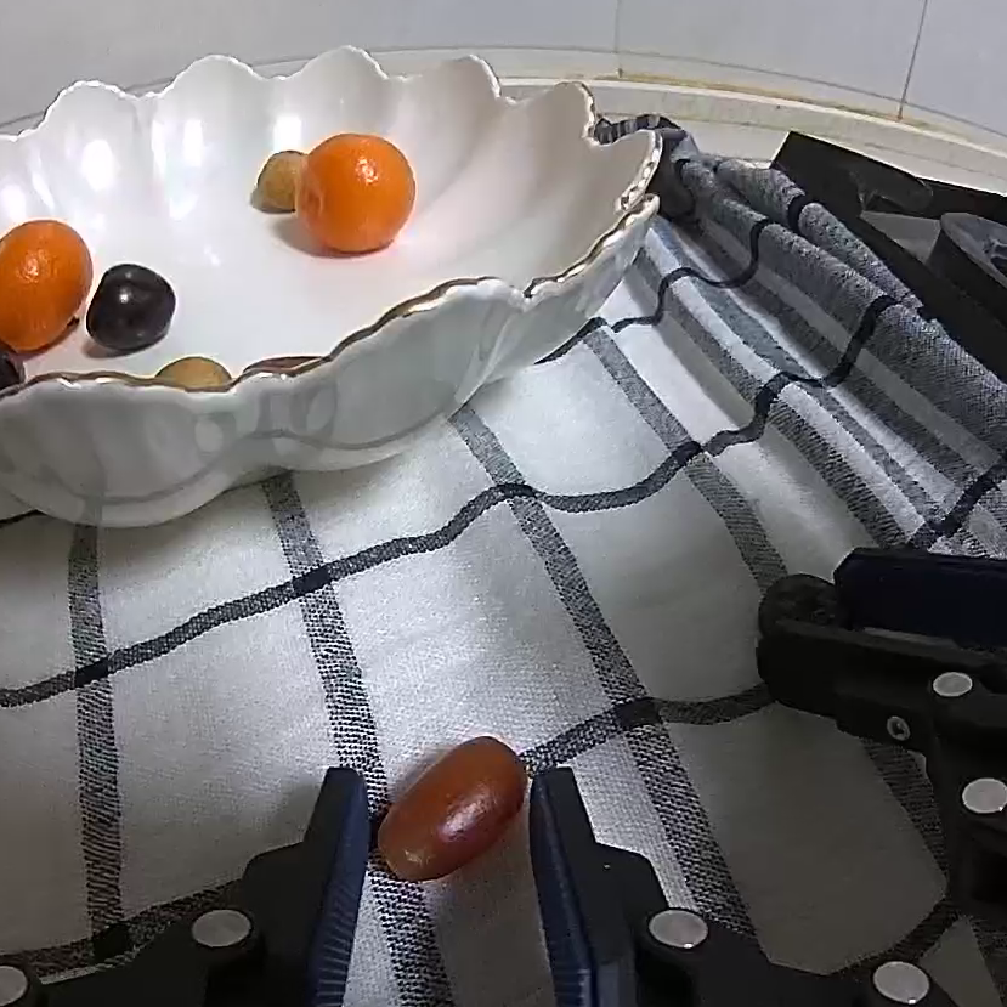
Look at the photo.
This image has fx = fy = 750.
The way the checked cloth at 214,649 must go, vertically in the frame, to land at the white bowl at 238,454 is up.
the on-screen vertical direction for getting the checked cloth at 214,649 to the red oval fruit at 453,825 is down
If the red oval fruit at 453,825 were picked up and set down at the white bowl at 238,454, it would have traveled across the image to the left.
